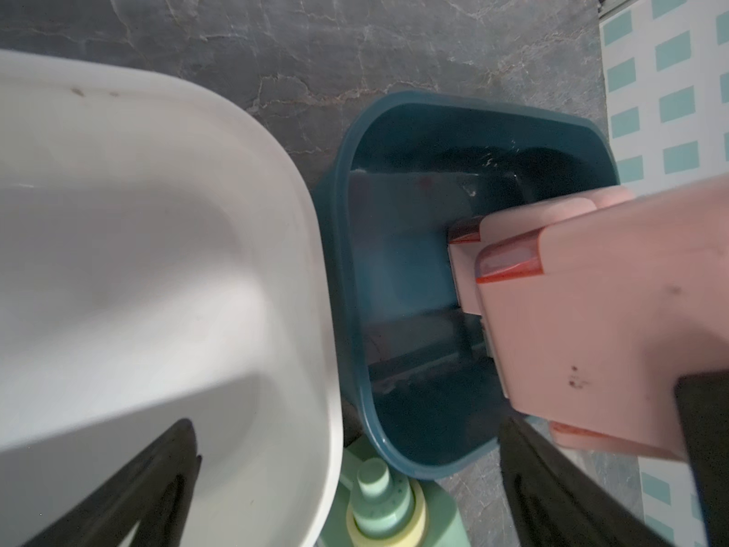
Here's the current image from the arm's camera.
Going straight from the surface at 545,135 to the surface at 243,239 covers 8.1 inches.
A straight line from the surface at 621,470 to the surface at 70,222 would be 22.1 inches long.
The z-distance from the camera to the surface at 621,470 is 15.4 inches.
